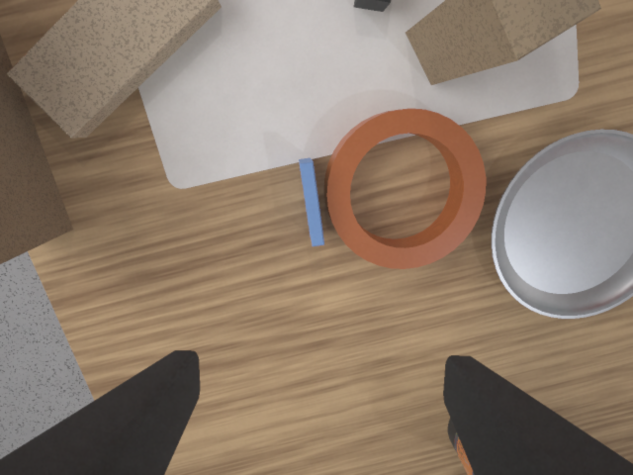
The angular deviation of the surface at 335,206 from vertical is 90 deg.
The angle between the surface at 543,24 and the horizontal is 0 deg.
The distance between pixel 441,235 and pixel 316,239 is 9 cm.
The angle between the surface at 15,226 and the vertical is 0 deg.
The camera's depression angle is 75 deg.
